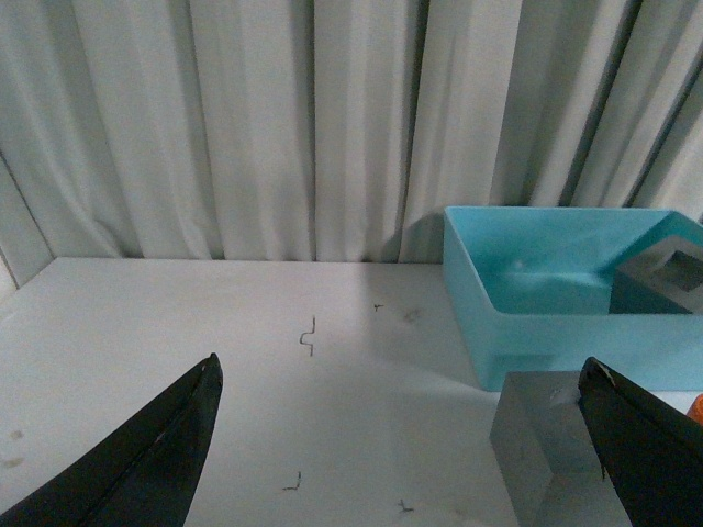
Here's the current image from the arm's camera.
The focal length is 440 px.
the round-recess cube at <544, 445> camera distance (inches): 11.2
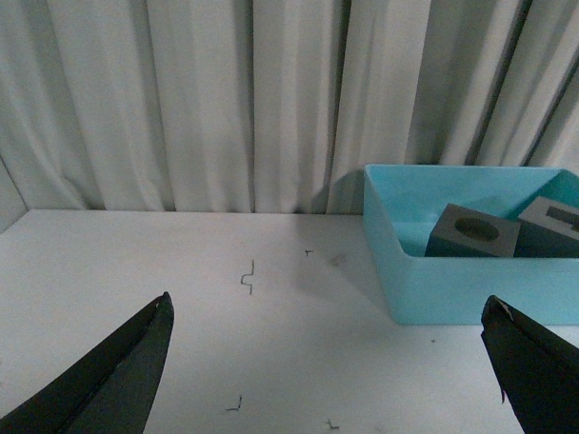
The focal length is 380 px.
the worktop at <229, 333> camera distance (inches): 16.7
